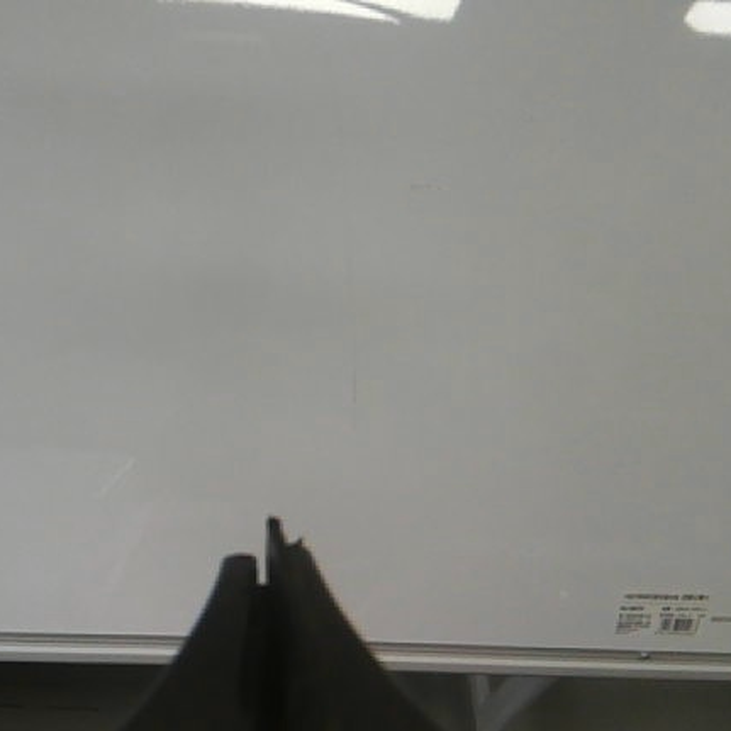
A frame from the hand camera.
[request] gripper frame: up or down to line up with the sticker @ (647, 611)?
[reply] Down
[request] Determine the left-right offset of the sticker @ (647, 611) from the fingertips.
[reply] 200 millimeters right
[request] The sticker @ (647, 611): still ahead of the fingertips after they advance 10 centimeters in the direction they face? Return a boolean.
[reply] True
